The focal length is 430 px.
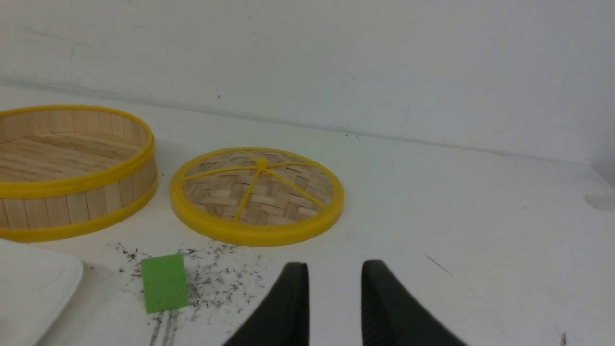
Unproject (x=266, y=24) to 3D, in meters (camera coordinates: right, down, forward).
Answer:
(-0.086, -0.264, 0.738)

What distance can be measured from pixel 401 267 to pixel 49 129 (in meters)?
0.50

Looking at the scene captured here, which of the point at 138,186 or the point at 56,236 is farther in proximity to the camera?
the point at 138,186

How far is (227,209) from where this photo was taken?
1.646ft

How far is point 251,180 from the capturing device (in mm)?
541

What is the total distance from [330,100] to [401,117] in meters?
0.13

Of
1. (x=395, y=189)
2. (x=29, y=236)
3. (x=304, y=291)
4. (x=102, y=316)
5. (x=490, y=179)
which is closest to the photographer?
(x=304, y=291)

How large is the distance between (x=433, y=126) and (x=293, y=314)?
751 millimetres

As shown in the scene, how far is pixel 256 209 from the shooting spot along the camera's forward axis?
0.51m

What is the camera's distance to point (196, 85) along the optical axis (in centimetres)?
80.0

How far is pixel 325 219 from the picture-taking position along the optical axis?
51.8 cm

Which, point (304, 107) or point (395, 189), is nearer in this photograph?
point (395, 189)

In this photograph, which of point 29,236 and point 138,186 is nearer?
point 29,236

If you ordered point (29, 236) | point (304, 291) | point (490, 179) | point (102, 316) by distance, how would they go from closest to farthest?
1. point (304, 291)
2. point (102, 316)
3. point (29, 236)
4. point (490, 179)

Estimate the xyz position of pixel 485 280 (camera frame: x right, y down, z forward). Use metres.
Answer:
(0.183, 0.108, 0.474)

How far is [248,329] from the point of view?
0.08 m

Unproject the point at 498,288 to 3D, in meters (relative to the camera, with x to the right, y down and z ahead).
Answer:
(0.193, 0.114, 0.466)

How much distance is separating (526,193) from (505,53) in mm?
236

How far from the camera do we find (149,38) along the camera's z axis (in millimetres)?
767

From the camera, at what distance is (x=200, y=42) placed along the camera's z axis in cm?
76.3

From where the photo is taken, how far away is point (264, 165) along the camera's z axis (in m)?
0.56

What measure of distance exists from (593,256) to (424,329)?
1.843ft

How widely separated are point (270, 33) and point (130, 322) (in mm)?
531
